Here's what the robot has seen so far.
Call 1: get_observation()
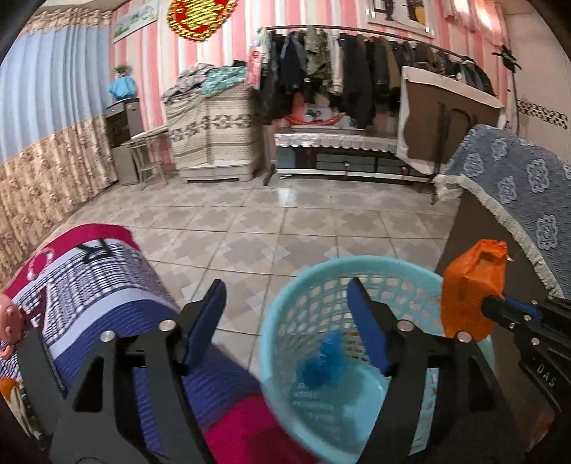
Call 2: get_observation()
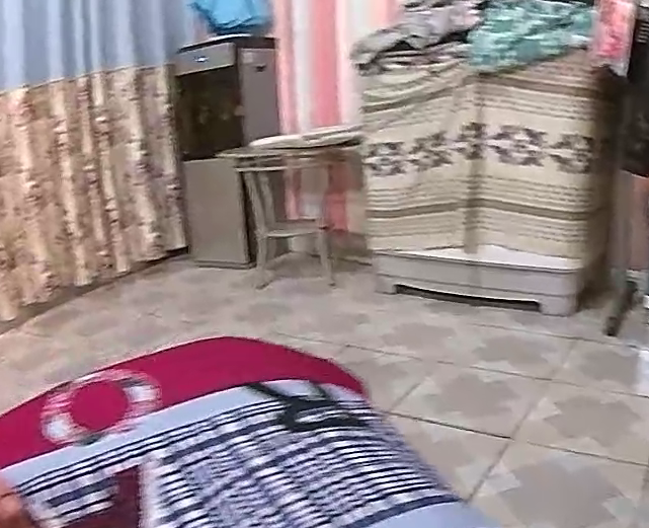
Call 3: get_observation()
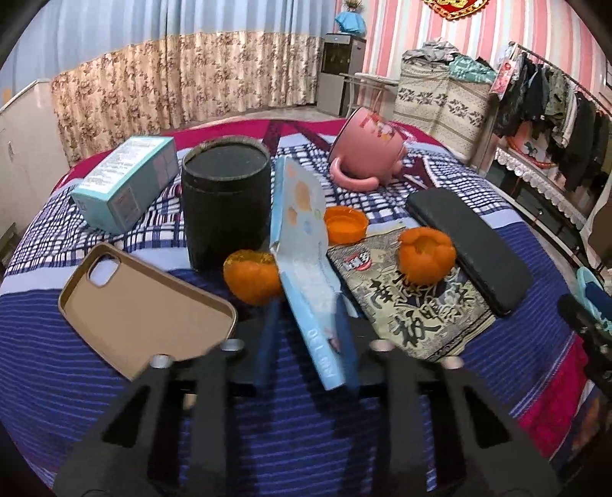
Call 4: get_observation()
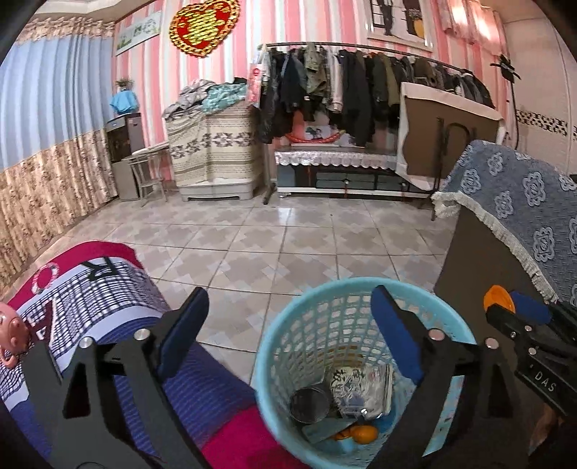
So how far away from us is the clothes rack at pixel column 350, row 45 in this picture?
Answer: 1331 mm
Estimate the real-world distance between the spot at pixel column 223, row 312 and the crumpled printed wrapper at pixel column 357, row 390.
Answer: 685 mm
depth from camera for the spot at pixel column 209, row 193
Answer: 1871 mm
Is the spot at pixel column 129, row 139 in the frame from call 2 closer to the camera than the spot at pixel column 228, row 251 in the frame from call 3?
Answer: Nope
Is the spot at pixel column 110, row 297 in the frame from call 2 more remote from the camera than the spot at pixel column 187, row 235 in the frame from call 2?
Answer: Nope
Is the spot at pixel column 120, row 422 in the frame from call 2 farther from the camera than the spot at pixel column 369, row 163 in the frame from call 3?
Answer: Yep
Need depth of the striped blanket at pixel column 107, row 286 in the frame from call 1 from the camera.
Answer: 208 mm
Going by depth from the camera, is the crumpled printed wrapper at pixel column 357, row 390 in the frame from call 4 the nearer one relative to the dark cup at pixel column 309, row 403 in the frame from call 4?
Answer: Nope
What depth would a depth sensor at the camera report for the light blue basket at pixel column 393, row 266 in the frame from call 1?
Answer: 259 mm
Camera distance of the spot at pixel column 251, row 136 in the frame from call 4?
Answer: 1681 mm
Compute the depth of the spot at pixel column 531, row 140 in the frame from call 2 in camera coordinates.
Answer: 1792 mm
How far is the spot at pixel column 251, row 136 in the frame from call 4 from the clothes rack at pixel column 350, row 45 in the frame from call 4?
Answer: 1181 mm
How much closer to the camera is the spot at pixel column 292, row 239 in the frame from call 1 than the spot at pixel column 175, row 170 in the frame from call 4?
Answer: 659 mm
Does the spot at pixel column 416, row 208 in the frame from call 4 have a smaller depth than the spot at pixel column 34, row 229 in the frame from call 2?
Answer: Yep
